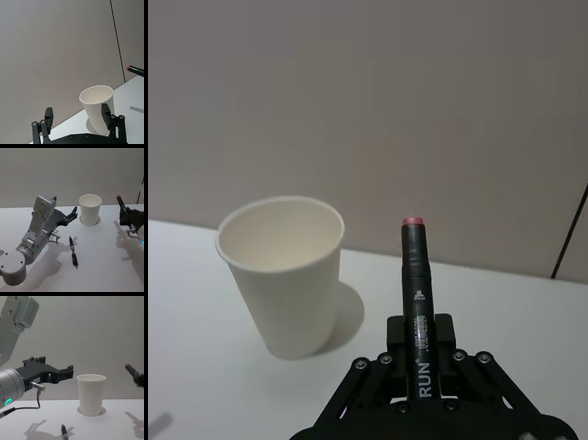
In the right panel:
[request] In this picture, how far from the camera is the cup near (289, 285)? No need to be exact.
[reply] 24 cm
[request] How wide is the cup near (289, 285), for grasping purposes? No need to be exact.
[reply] 8 cm
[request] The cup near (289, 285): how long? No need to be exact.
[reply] 13 cm
